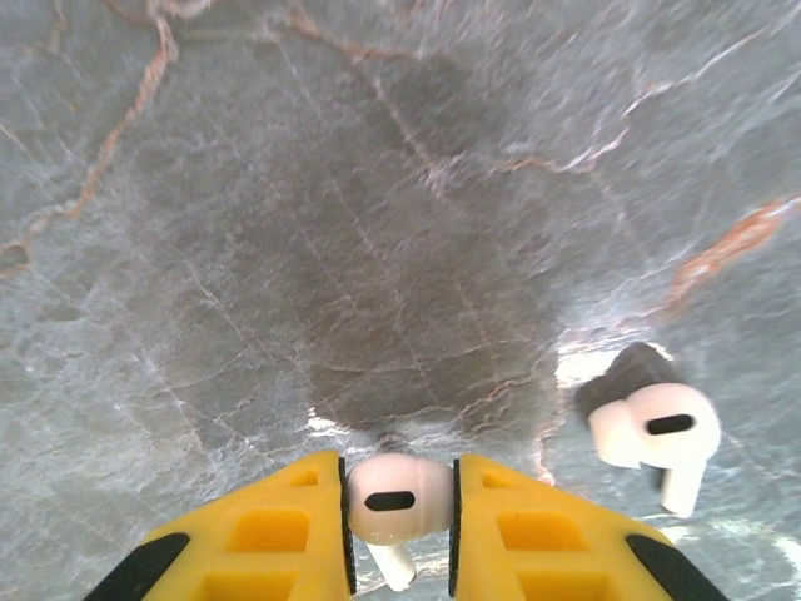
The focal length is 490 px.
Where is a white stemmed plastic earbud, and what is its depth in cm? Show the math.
Position in the image: (666, 426)
Opposite edges: (642, 462), (697, 391)
Size in the image = √((697 - 642)² + (462 - 391)²) = 90 px
True size ≈ 1.6 cm
Distance = focal length · true size / size in the image = 490 · 1.6 / 90 = 8.7 cm
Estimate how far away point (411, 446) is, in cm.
10.6
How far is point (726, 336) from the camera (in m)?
0.093
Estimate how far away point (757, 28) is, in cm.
7.7
